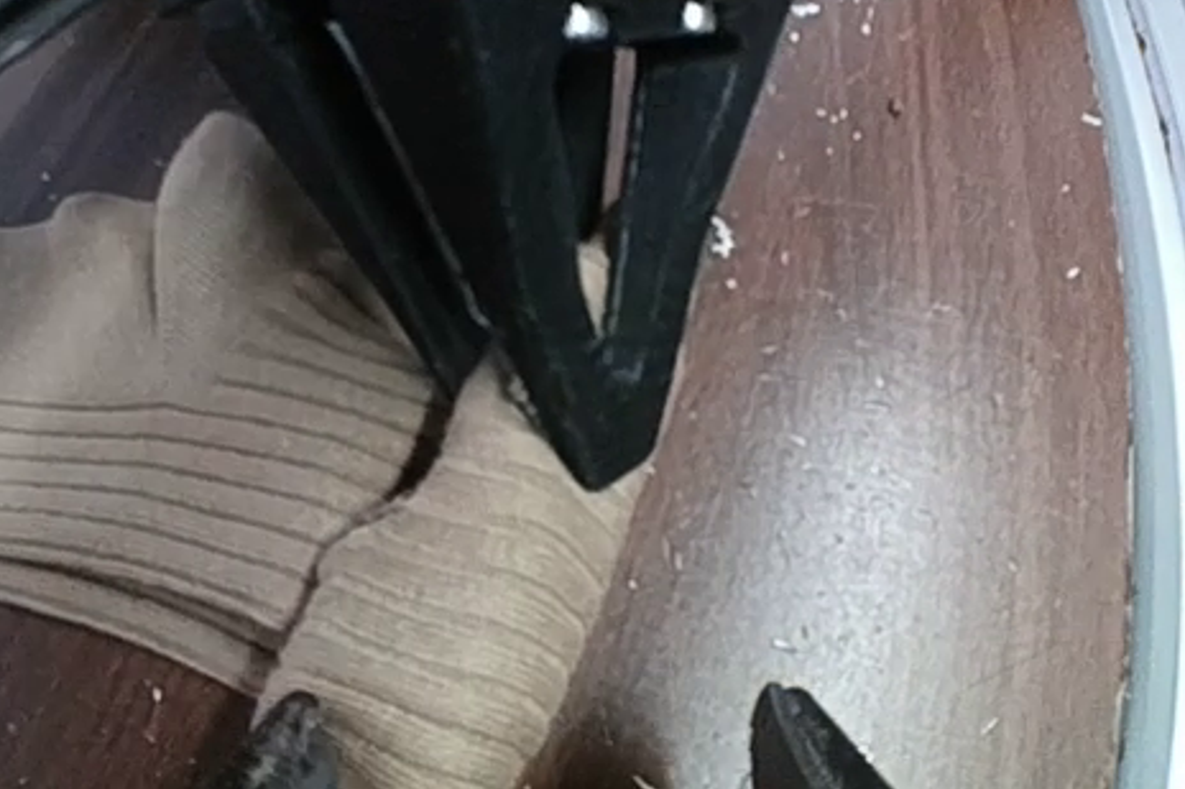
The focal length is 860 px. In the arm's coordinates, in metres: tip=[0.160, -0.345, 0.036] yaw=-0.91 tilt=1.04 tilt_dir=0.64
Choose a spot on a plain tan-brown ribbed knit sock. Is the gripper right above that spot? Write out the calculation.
Plain tan-brown ribbed knit sock: at (128, 420)
Going straight down, the gripper lands at: (541, 733)
Error right in the image ≈ -0.069 m
Error up in the image ≈ 0.048 m
Image right, in the arm's axes = (cos(yaw), sin(yaw)) = (cos(-0.91), sin(-0.91)) = (0.614, -0.790)
Image up, in the arm's axes = (-sin(yaw), cos(yaw)) = (0.790, 0.614)
Move = error right × image right + error up × image up = -0.069 × (0.614, -0.790) + 0.048 × (0.790, 0.614) = (-0.004, 0.084) m
Target = tip + move = (0.160, -0.345) + (-0.004, 0.084) = (0.156, -0.261) m
Length of the move = √((-0.004)² + 0.084²) = 0.084 m
Lined up (within 0.02 m)? 0.084 ≥ 0.02, so no
